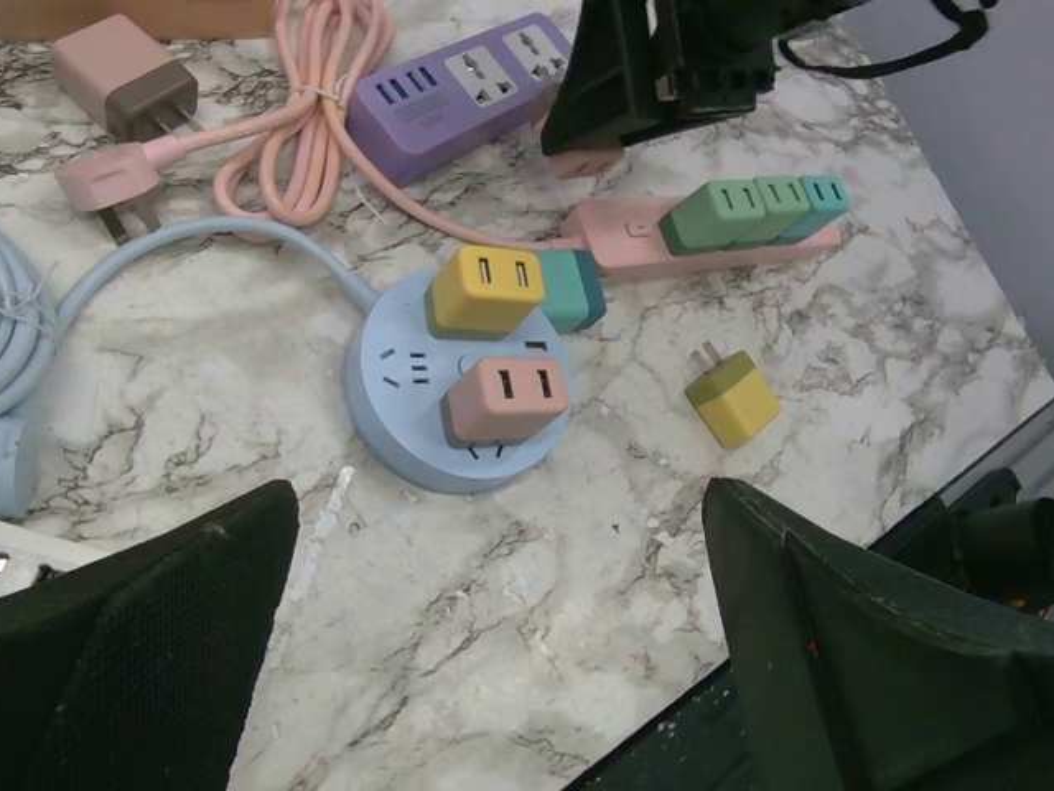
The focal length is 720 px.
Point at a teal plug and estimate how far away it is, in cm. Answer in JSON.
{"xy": [573, 297], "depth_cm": 38.5}
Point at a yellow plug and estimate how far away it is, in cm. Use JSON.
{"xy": [730, 394], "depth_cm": 41.6}
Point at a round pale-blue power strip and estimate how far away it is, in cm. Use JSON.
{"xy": [404, 363], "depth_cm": 32.4}
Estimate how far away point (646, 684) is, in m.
0.36
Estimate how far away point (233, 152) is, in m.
0.35
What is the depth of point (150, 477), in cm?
28.7
